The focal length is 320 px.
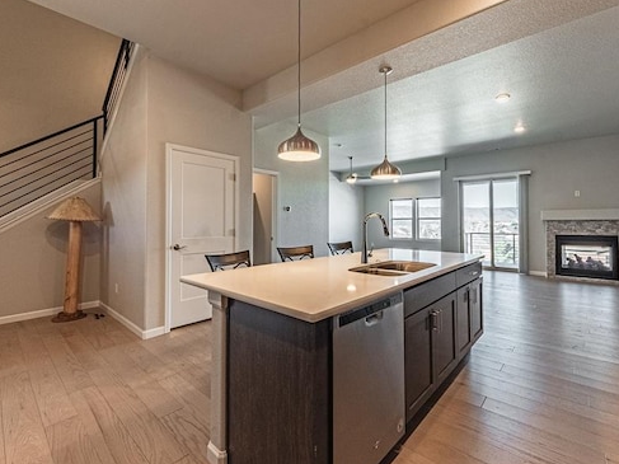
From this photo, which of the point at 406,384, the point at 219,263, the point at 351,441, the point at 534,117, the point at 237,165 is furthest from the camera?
the point at 534,117

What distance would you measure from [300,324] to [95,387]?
2.10 m

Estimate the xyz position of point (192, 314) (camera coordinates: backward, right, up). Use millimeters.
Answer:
(-3892, -1387, -968)

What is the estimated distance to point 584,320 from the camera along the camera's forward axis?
152 inches

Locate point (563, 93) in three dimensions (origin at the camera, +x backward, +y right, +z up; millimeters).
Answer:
(-4190, 3450, 1889)

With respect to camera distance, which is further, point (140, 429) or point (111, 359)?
point (111, 359)

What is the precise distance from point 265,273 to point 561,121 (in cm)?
608

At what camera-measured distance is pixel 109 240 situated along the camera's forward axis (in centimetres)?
444

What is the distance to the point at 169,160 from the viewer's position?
141 inches

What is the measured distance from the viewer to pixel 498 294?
5.30 meters

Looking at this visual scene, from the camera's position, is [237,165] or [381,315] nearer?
[381,315]

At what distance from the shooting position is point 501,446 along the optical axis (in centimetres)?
181

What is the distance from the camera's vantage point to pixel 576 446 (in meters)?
1.80

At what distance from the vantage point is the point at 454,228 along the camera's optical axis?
8251 millimetres

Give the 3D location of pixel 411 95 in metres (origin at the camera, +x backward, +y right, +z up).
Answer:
(-4.27, 1.39, 1.87)

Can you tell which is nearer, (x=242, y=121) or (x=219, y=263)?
(x=219, y=263)

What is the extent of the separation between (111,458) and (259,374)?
1022 mm

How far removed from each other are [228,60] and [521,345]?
167 inches

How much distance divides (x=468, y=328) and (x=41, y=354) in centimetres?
387

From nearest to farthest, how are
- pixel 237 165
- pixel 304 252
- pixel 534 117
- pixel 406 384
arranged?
1. pixel 406 384
2. pixel 304 252
3. pixel 237 165
4. pixel 534 117

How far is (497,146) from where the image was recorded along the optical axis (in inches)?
281

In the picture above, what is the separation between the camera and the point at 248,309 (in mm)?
1548

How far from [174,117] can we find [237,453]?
11.0 ft
